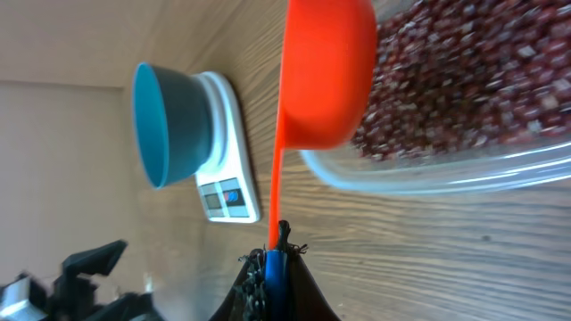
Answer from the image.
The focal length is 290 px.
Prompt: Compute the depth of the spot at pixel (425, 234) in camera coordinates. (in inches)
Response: About 8.1 inches

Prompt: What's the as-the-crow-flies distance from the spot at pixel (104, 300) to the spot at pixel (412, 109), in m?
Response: About 1.174 metres

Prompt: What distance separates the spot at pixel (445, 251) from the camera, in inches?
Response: About 7.6 inches

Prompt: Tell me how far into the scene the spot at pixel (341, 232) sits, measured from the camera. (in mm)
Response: About 268 millimetres

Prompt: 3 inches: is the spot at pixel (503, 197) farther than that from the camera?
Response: Yes

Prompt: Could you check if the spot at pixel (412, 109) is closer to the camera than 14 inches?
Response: Yes

